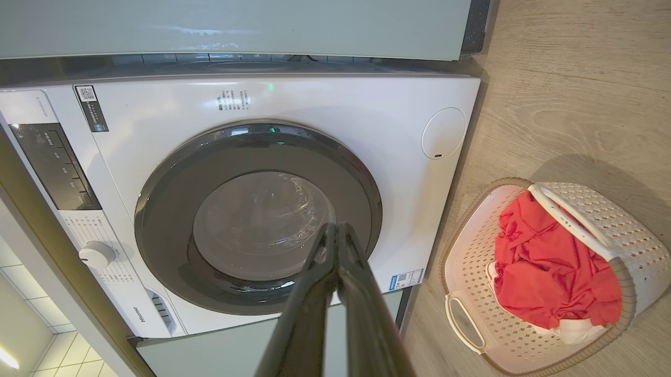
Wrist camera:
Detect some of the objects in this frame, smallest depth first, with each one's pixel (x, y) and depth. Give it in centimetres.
1. white laundry basket: [547, 195]; 31.8 cm
2. white cloth: [571, 332]; 36.2 cm
3. red cloth: [547, 276]; 37.7 cm
4. white washing machine: [196, 198]; 45.2 cm

